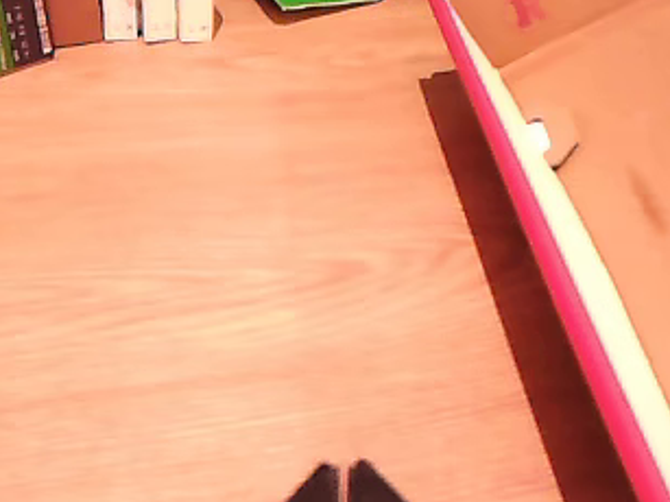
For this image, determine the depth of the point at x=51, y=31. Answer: Somewhere near 0.467m.
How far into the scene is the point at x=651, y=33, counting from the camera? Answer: About 0.387m.
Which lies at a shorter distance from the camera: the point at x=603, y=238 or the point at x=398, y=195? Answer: Should be the point at x=603, y=238.
